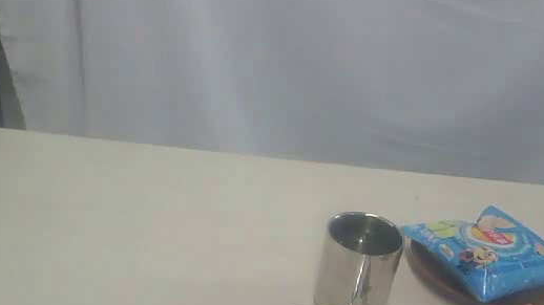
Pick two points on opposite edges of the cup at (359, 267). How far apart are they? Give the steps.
Real size ≈ 6.3 cm
Edge pixels: (321, 260), (394, 274)
Size in pixels = √((394 - 321)² + (274 - 260)²) = 74 px
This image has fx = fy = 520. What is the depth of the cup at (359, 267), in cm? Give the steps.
Depth = focal length × real size / size in pixels = 520 × 6.3 / 74 = 44.3 cm
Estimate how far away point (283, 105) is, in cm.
106.3
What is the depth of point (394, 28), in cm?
100.0
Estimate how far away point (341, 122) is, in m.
1.098
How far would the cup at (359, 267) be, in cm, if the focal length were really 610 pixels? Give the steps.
Depth = focal length × real size / size in pixels = 610 × 6.3 / 74 = 51.9 cm
